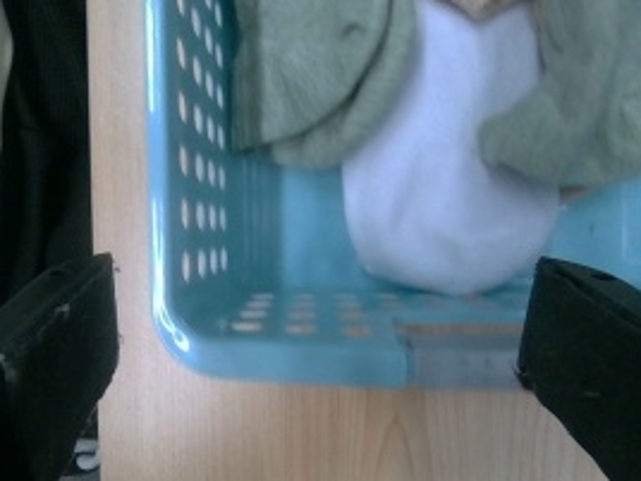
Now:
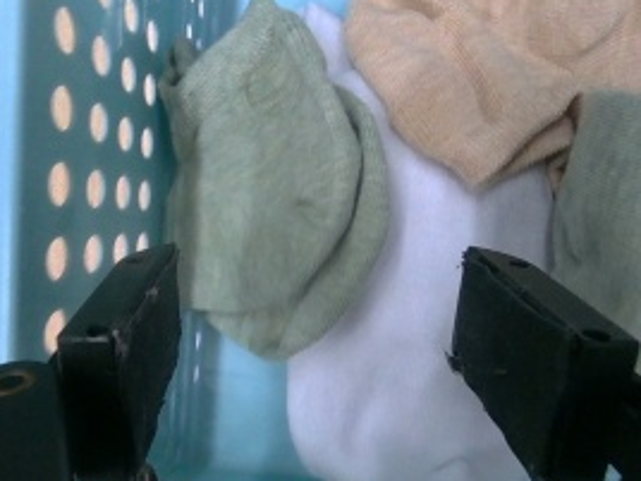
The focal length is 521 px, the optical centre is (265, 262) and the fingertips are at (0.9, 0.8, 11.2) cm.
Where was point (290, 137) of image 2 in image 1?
out of view
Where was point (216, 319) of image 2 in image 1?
[280, 152]
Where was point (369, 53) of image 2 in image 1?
out of view
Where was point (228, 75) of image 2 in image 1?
out of view
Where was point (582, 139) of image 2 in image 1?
out of view
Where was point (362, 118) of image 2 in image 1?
out of view
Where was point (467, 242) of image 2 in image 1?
[475, 64]
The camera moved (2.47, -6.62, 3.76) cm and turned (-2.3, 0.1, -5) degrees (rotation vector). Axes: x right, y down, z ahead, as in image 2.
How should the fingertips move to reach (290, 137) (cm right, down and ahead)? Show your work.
In image 1: out of view, so can't triangulate
Estimated depth ~ 13.3 cm
Right of the camera = (x - centre x) * depth / focal length = (290 - 265) * 13.3 / 521 = 0.6 cm
Down from the camera = (y - centre y) * depth / focal length = (137 - 262) * 13.3 / 521 = -3.2 cm
Offset = (right, down, depth) - fingertips = (0.6, -3.2, 13.3) - (0.9, 0.8, 11.2) = (-0.3, -4.0, 2.1) cm
Is that point where the fingertips would close? no
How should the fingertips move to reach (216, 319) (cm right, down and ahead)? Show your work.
In image 1: (280, 152)
Lens distortion: small
Corrected for the turn = (280, 152) rotated by (2.3, -0.1, 5) degrees = (290, 132)
Parallax in y = 132 - 319 = -187 px
Pixels from centre = 132 - 262 = -130 px
Depth = (focal length * move down - pixels from centre * move ahead) / parallax = (521 * (-6.62) - (-130) * 3.76) / (-187) = (-3449.02 - (-488.8)) / (-187) = -2960.22 / (-187) = 15.8 cm
Right of the camera = (x - centre x) * depth / focal length = (216 - 265) * 15.8 / 521 = -1.5 cm
Down from the camera = (y - centre y) * depth / focal length = (319 - 262) * 15.8 / 521 = 1.7 cm
Offset = (right, down, depth) - fingertips = (-1.5, 1.7, 15.8) - (0.9, 0.8, 11.2) = (-2.4, 0.9, 4.6) cm
Is that point where the fingertips would close? no
